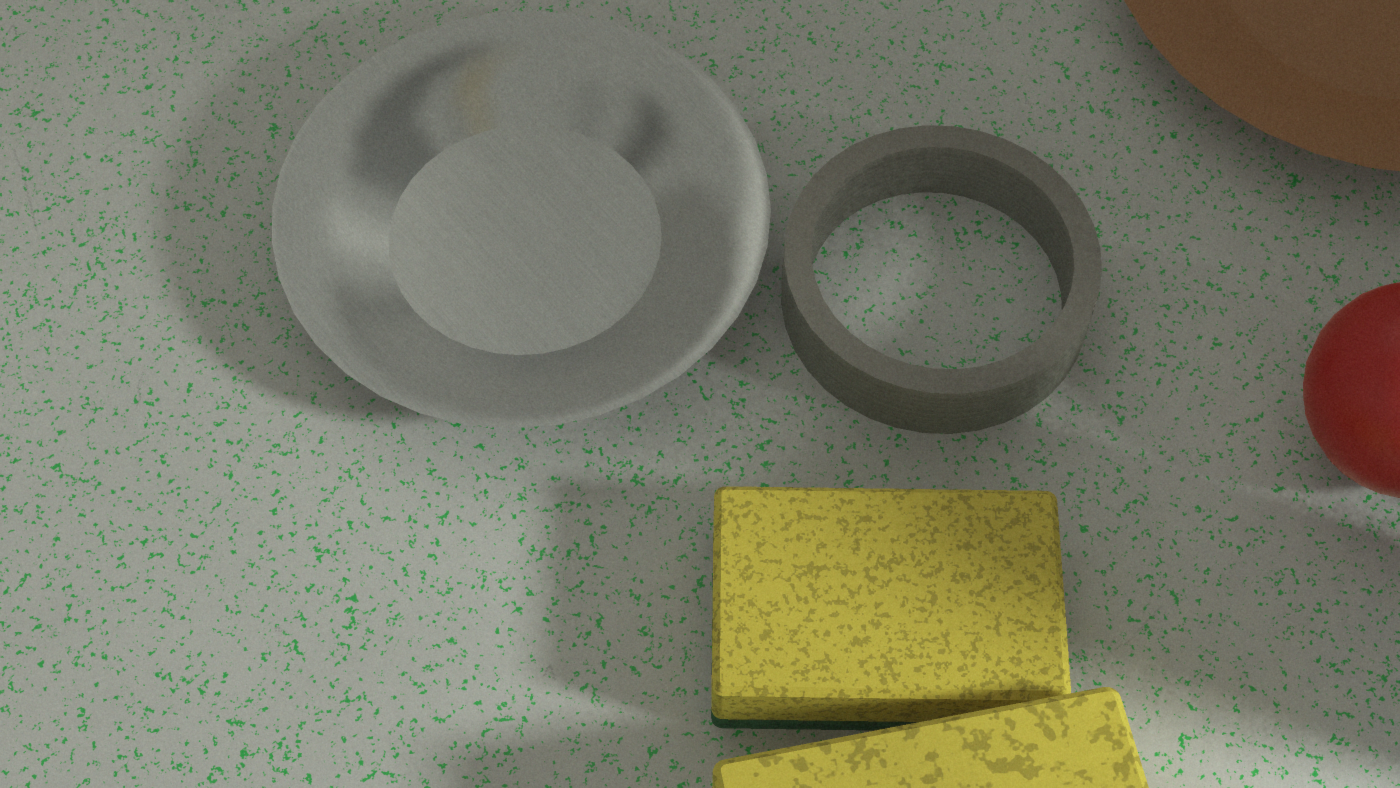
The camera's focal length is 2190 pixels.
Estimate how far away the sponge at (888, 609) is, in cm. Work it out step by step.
Actual size ≈ 9.3 cm
Opposite edges: (712, 607), (1064, 612)
Size in pixels = √((1064 - 712)² + (612 - 607)²) = 352 px
Distance = focal length × actual size / size in pixels = 2190 × 9.3 / 352 = 57.9 cm
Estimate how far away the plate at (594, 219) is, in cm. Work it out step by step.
Actual size ≈ 14.6 cm
Opposite edges: (272, 219), (769, 219)
Size in pixels = 769 - 272 = 497 px
Distance = focal length × actual size / size in pixels = 2190 × 14.6 / 497 = 64.3 cm
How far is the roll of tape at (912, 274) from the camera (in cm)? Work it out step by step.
Actual size ≈ 9.0 cm
Opposite edges: (784, 250), (1093, 308)
Size in pixels = √((1093 - 784)² + (308 - 250)²) = 314 px
Distance = focal length × actual size / size in pixels = 2190 × 9.0 / 314 = 62.8 cm
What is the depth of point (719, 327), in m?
0.63
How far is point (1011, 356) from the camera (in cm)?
61.6
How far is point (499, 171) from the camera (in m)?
0.67
